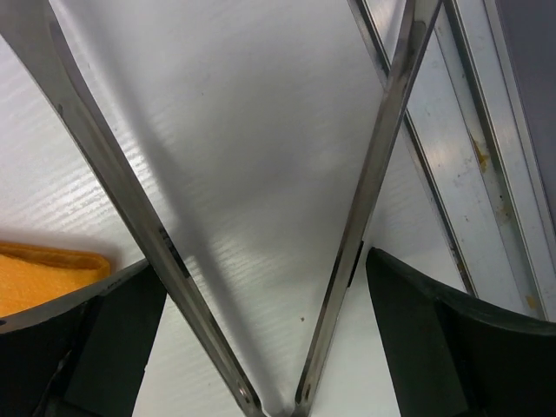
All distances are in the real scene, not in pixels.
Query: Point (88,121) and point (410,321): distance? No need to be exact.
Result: Approximately 5 in
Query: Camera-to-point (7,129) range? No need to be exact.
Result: Approximately 5 in
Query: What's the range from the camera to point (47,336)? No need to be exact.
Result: Approximately 3 in
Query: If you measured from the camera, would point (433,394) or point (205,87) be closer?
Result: Point (433,394)
